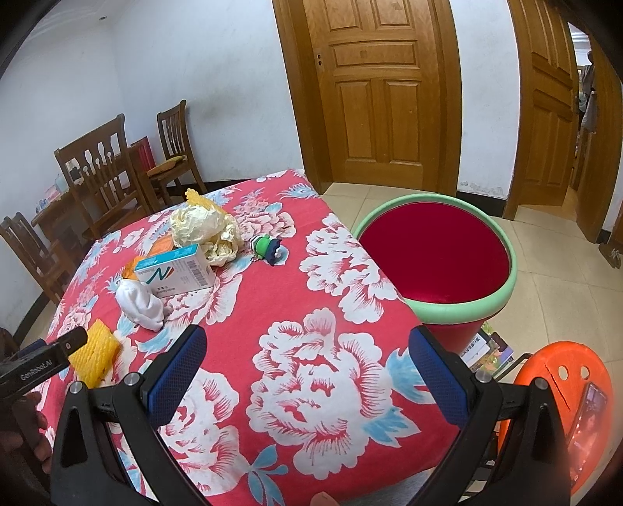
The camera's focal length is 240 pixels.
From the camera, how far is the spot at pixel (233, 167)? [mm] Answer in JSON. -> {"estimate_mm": 1747}
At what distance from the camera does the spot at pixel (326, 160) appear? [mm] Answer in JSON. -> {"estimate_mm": 1595}
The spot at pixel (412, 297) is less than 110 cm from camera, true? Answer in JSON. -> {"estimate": true}
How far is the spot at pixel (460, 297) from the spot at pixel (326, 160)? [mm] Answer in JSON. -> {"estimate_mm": 1429}
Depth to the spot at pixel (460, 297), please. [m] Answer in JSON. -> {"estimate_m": 0.407}
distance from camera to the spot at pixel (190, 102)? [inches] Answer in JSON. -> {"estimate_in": 56.7}
